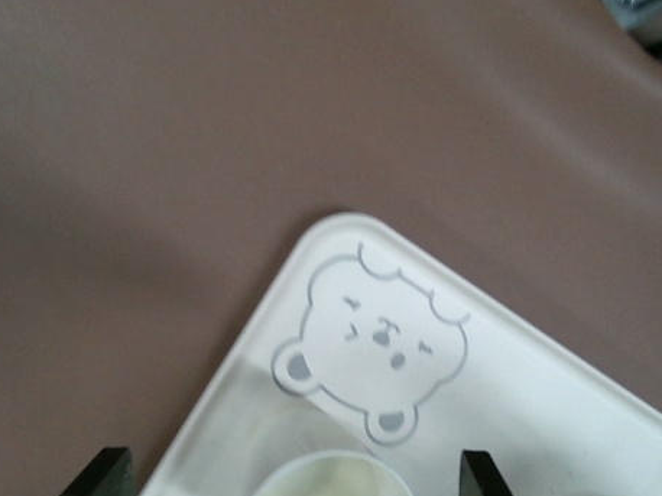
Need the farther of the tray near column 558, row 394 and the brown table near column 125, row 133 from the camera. tray
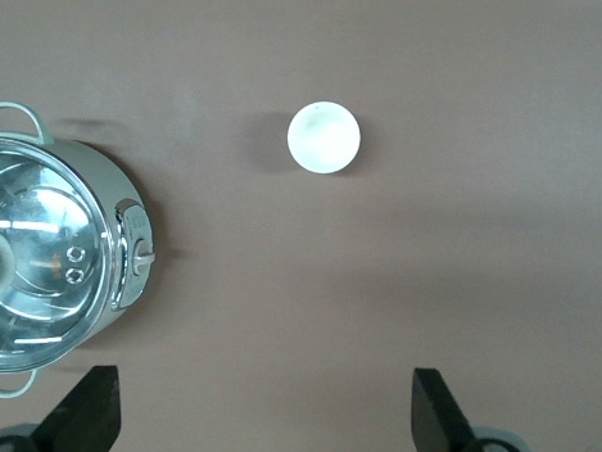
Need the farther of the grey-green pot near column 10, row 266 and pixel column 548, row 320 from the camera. pixel column 548, row 320
